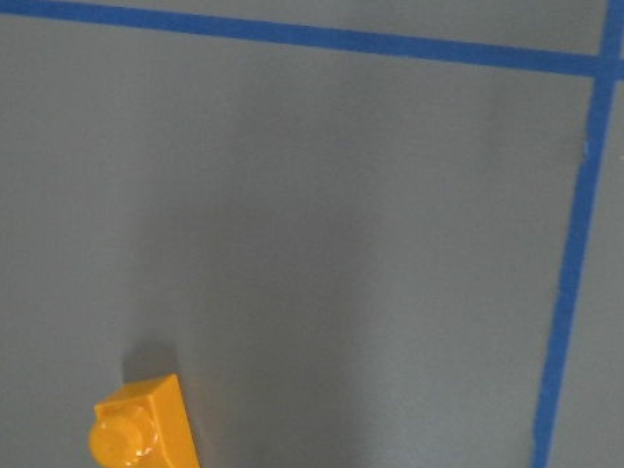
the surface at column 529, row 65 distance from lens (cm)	30.7
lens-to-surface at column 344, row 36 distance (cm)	31.6
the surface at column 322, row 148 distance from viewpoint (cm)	32.0
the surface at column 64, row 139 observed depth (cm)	33.6
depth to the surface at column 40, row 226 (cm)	34.0
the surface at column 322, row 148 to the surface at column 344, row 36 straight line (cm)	5.7
